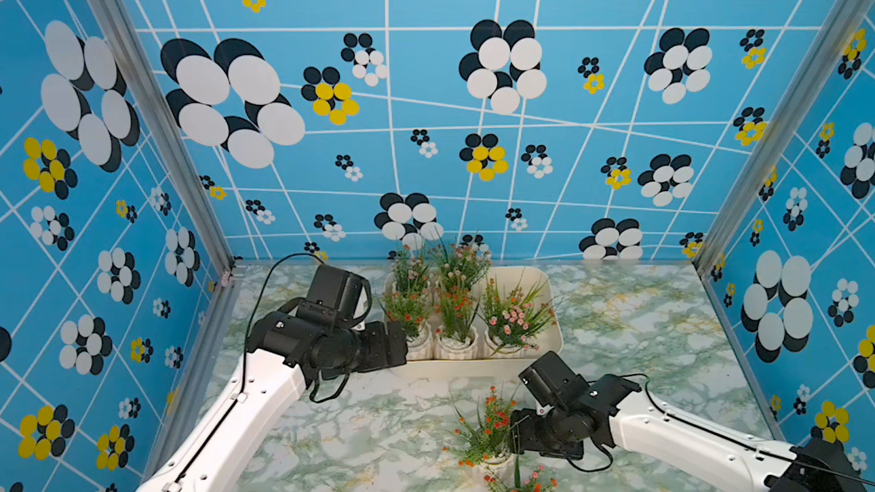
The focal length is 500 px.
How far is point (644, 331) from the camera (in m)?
1.099
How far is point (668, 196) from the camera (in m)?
1.118
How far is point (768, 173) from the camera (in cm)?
102.6
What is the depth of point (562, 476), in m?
0.896
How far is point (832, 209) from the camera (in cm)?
87.4
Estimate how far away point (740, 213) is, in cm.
111.0
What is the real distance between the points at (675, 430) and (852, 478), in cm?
14.9
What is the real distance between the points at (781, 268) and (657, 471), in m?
0.488
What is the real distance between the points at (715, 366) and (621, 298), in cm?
24.1
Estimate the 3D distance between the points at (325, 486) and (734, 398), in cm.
80.8
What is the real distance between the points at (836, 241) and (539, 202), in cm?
54.1
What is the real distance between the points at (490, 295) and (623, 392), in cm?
41.7
